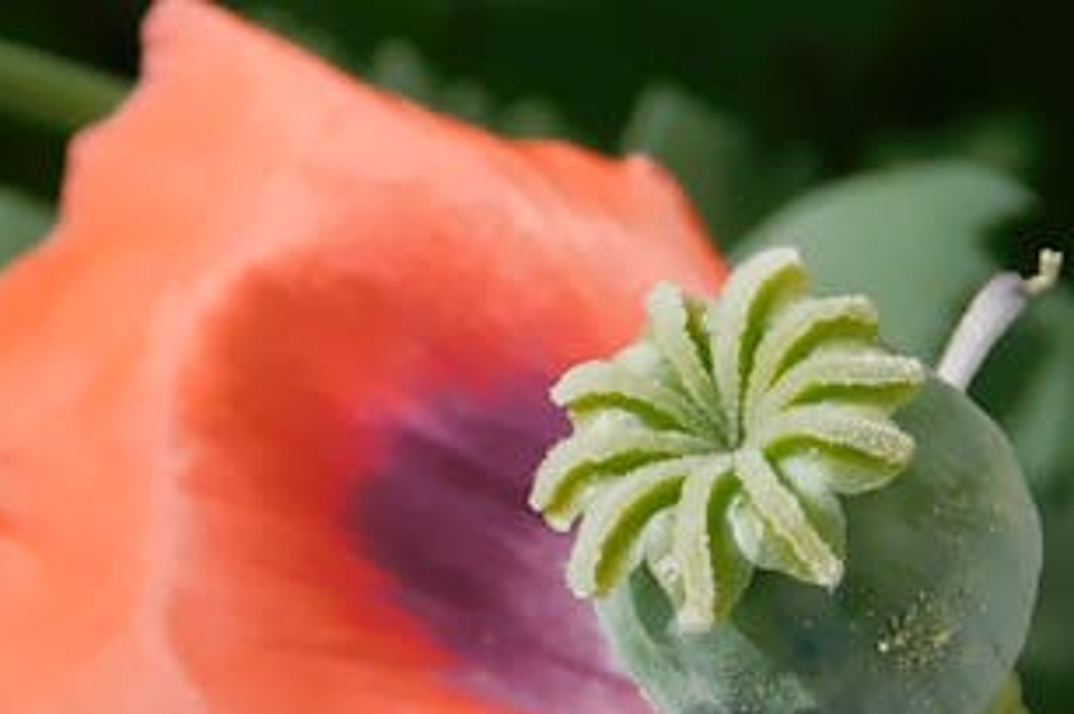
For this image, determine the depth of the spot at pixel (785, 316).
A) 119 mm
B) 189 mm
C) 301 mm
C
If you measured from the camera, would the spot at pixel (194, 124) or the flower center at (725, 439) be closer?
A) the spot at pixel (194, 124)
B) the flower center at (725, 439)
B
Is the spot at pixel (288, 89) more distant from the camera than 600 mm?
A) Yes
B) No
B
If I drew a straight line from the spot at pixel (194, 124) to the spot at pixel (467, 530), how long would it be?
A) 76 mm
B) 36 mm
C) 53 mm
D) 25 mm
B
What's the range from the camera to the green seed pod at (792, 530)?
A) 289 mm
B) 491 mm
A
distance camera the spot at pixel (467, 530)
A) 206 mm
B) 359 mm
B
